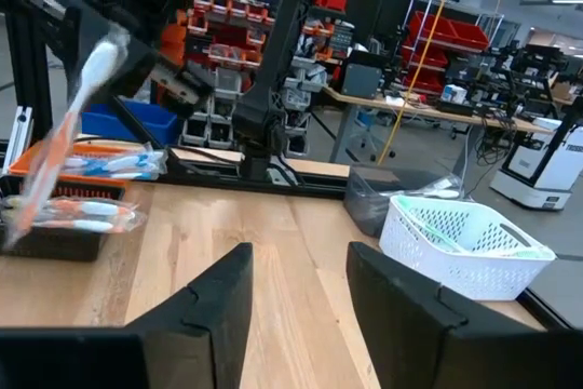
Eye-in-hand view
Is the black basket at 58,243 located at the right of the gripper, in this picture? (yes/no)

No

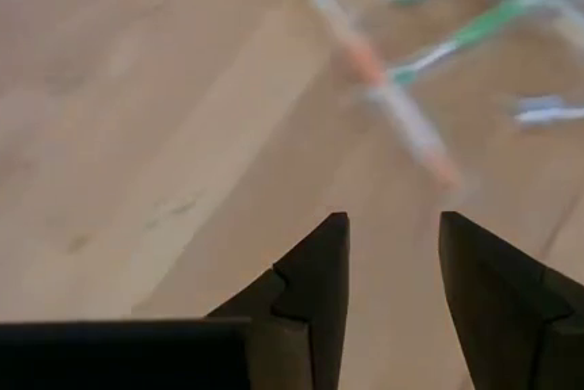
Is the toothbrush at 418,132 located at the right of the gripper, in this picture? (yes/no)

Yes

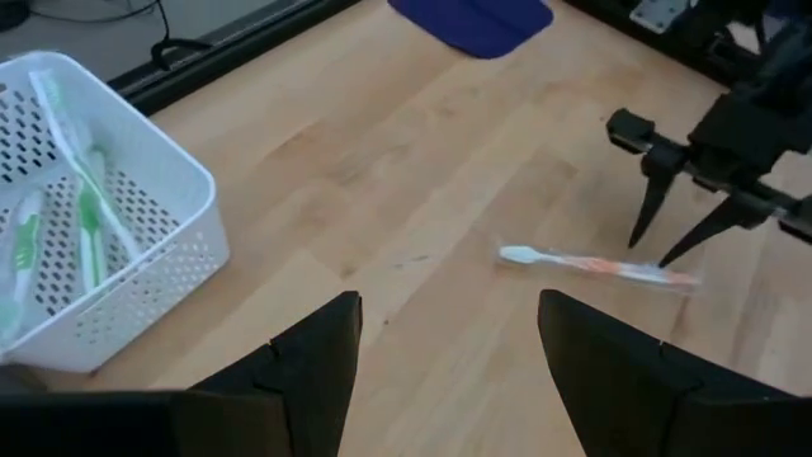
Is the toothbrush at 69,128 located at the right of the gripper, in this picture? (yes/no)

No

